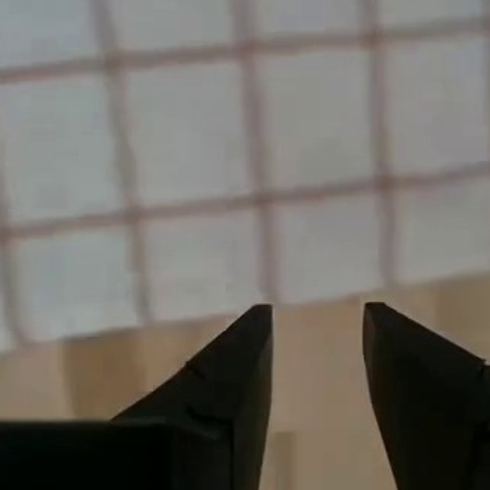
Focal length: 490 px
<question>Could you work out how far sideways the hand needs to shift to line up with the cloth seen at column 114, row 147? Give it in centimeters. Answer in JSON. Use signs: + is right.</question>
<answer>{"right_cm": -8.0}</answer>
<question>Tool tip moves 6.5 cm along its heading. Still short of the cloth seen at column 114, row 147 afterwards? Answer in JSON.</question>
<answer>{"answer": true}</answer>
